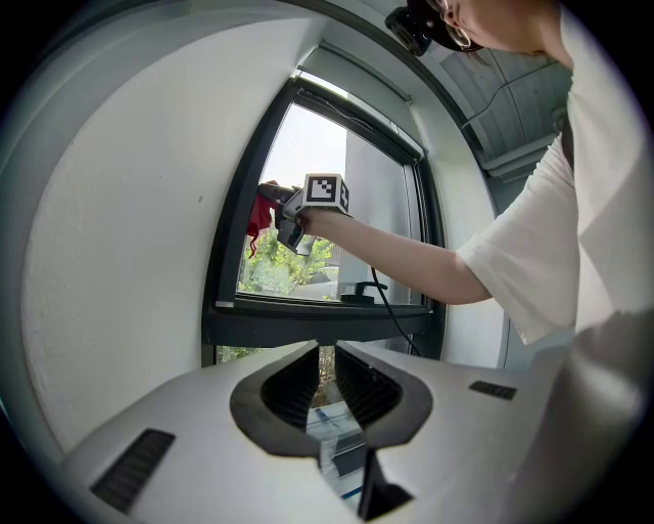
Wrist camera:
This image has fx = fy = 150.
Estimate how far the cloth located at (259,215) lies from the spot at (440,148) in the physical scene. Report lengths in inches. Approximately 37.1 inches.
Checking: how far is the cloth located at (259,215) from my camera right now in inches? Approximately 12.5 inches.
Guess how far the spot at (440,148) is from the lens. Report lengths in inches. Approximately 22.9 inches.
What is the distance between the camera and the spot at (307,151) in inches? Approximately 18.7 inches.
